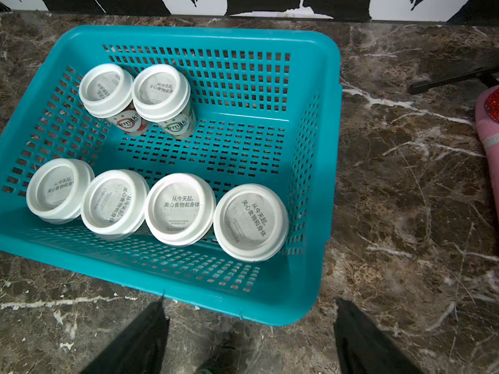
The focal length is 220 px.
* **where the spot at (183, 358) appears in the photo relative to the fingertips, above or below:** below
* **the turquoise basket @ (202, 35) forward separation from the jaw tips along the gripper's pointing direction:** 0.236 m
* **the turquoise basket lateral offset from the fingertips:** 0.055 m left
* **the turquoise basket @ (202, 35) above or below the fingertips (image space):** above
